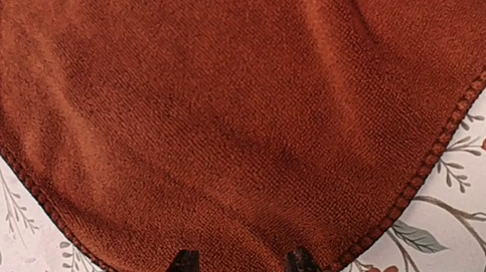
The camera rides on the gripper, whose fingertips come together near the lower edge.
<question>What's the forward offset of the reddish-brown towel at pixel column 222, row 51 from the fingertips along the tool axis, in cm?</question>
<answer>About 5.1 cm.</answer>
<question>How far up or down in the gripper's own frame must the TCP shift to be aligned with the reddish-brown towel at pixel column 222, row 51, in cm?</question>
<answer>Up: 4.8 cm.</answer>
